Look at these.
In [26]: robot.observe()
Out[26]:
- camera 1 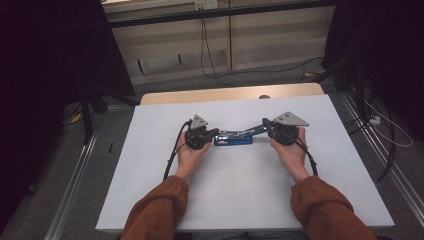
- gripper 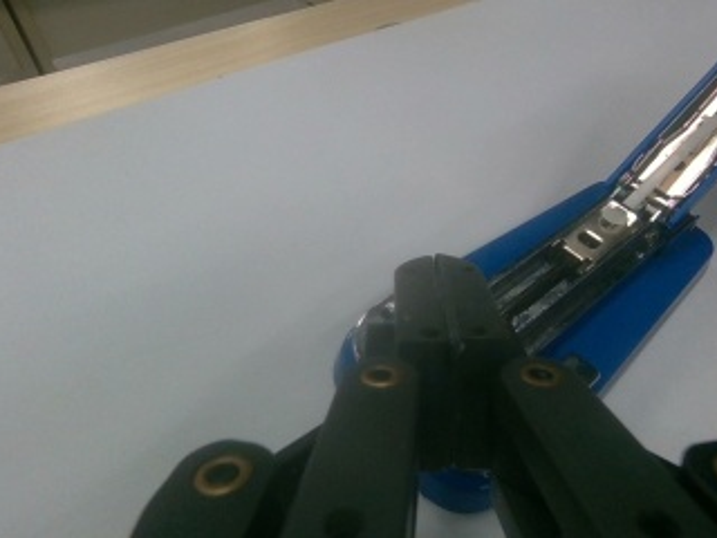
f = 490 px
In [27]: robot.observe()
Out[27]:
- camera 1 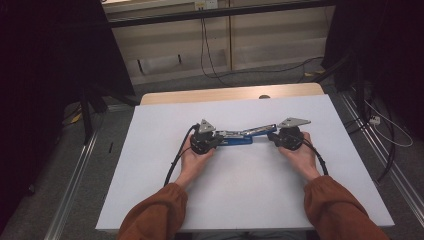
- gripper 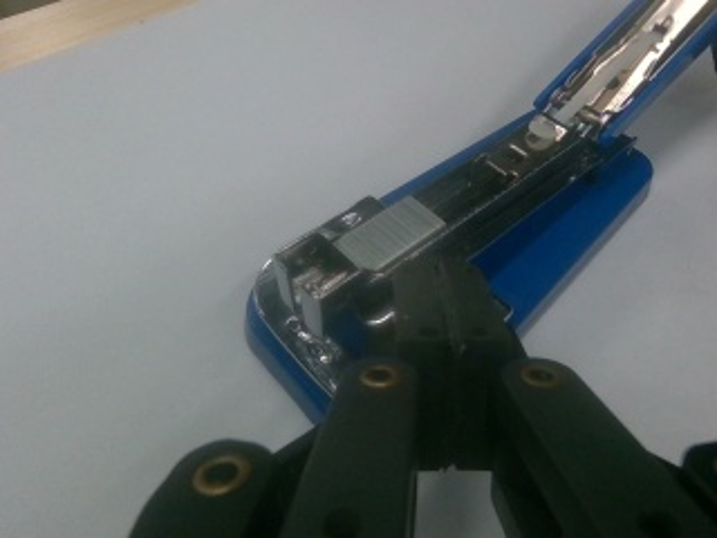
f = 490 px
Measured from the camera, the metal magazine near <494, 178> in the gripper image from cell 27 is 4.8 inches away.
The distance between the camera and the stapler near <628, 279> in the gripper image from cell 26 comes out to 5.7 inches.
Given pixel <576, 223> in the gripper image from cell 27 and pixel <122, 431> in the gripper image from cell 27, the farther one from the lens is pixel <576, 223> in the gripper image from cell 27.
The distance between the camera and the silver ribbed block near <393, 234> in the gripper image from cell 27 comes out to 4.0 inches.
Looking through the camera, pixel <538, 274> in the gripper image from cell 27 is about 5.1 inches away.
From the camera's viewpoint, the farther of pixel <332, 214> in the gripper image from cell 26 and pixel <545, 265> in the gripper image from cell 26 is pixel <332, 214> in the gripper image from cell 26.
